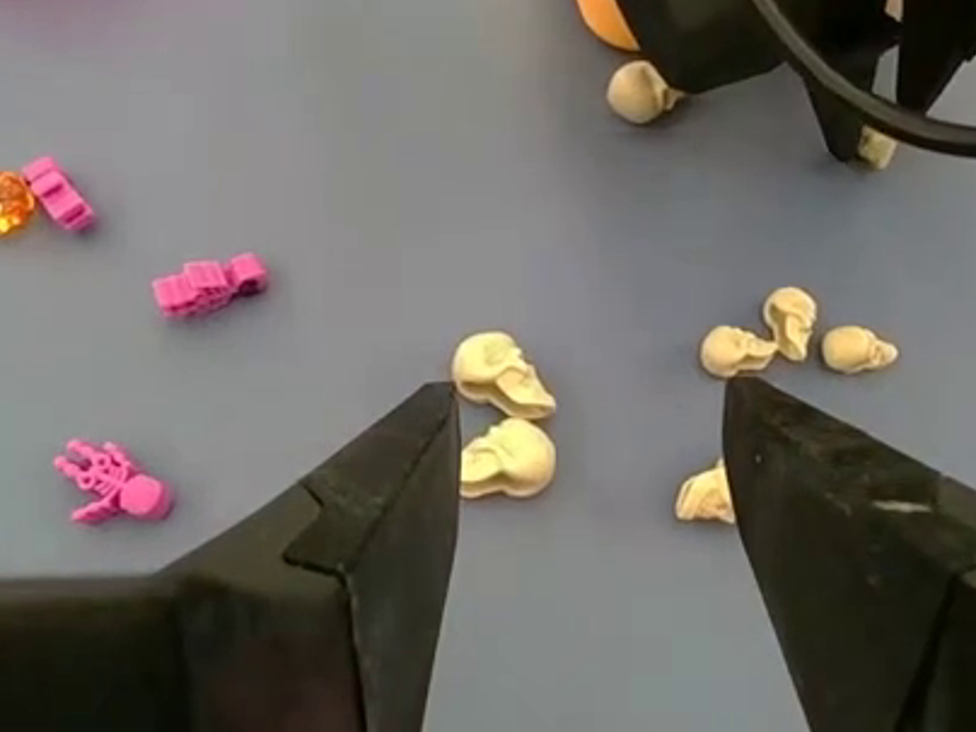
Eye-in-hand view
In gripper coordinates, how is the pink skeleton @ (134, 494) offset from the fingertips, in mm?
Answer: Left 117 millimetres, down 74 millimetres, forward 90 millimetres.
